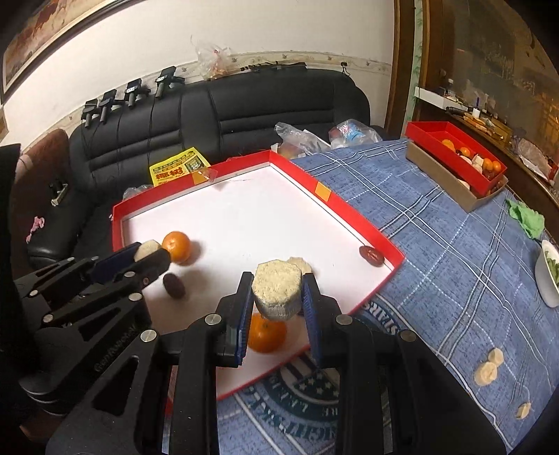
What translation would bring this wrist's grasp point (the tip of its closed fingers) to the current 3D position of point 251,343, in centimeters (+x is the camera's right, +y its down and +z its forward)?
(-1.9, 4.8, 1.3)

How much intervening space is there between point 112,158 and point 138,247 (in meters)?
1.10

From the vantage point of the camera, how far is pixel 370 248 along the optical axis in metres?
0.22

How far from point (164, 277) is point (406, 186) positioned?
38.2 centimetres

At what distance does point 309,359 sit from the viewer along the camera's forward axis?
0.15 metres

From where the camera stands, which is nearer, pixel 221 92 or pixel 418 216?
pixel 418 216

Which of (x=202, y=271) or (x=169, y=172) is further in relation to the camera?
(x=169, y=172)

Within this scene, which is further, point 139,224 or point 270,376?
point 139,224

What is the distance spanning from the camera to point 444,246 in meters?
0.23

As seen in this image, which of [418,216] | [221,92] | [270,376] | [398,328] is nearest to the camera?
[270,376]

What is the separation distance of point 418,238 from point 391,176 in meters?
0.14

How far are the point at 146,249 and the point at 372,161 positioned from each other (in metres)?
0.40

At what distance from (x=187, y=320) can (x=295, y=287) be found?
12.4 centimetres

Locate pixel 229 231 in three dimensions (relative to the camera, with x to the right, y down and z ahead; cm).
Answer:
(-5.5, 0.4, 24.5)

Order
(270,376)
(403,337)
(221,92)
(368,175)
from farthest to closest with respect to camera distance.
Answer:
1. (221,92)
2. (368,175)
3. (270,376)
4. (403,337)

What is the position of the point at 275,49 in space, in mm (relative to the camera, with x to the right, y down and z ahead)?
(-7, -1035, 934)

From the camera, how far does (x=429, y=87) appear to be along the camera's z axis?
726 mm

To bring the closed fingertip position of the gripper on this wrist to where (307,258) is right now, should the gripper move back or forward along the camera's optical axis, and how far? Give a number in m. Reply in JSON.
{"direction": "forward", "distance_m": 0.094}

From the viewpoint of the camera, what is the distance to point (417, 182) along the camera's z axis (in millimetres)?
334

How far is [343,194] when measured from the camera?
0.31 m

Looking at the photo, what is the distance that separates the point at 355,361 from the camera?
0.05 m

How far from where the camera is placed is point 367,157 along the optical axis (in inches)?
15.16

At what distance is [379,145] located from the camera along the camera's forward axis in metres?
0.42

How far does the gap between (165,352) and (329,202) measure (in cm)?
24.7

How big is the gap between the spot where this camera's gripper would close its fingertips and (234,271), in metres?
0.09

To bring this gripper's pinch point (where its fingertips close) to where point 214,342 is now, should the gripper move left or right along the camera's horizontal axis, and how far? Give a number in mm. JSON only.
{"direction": "left", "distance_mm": 24}

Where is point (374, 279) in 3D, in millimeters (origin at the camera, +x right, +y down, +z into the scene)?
(103, 54, 206)
